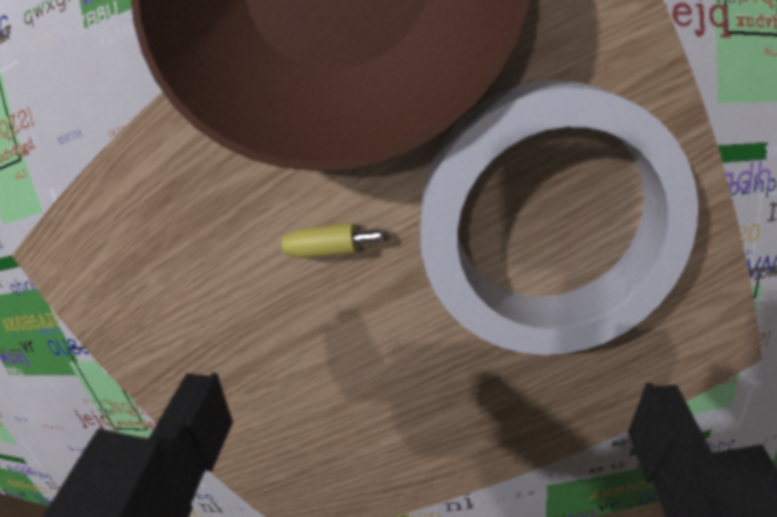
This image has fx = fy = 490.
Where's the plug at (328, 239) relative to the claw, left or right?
Left.
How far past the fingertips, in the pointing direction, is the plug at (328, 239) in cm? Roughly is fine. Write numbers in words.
Eight centimetres.
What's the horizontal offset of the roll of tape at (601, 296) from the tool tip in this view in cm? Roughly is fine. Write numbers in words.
Right seven centimetres.
